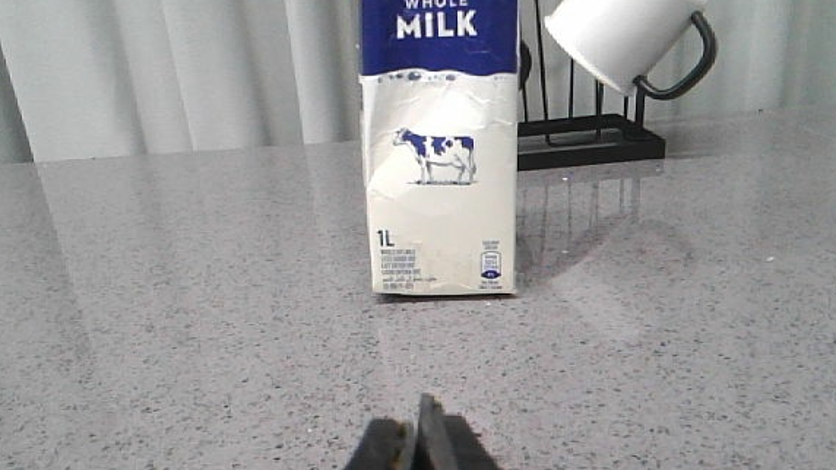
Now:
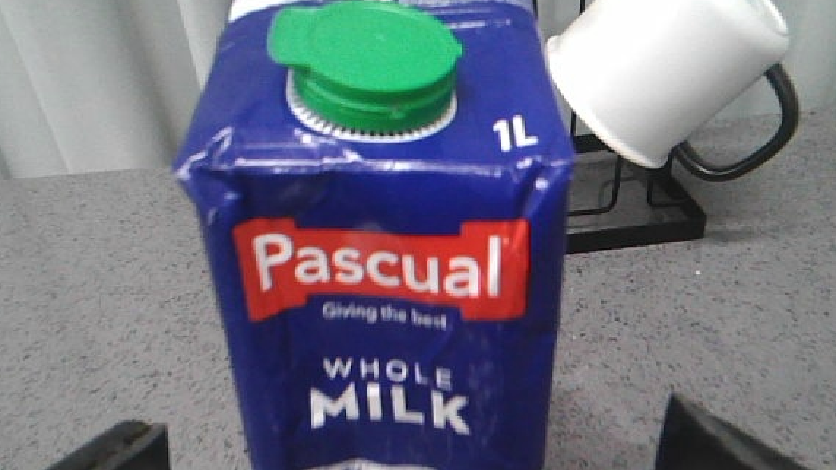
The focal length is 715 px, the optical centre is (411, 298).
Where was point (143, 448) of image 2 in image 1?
on the gripper
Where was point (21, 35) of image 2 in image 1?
[177, 43]
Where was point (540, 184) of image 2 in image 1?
out of view
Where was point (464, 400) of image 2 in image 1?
[473, 12]
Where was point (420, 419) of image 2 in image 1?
[451, 33]
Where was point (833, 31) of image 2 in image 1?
[768, 47]
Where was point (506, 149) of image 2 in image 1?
out of view
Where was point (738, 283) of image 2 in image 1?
[685, 172]
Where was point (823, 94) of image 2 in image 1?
[768, 97]
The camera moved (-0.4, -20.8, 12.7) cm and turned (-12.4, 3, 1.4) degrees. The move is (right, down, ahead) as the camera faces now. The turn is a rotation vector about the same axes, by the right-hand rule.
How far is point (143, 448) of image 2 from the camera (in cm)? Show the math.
In image 1: it moves with the camera, so can't triangulate
Depth ≈ 9.1 cm
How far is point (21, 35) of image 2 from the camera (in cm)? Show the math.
In image 1: (177, 43)
Lens distortion: small
Without the rotation = (177, 43) rotated by (12.4, -3, -1.4) degrees = (97, -150)
Shift in y = -150 - 35 = -185 px
Pixels from centre = -150 - 298 = -448 px
Depth = (focal length · move down - pixels from centre · move ahead) / shift = (715 · (-20.8) - (-448) · 12.7) / (-185) = (-14872 - (-5689.6)) / (-185) = -9182.4 / (-185) = 49.6 cm
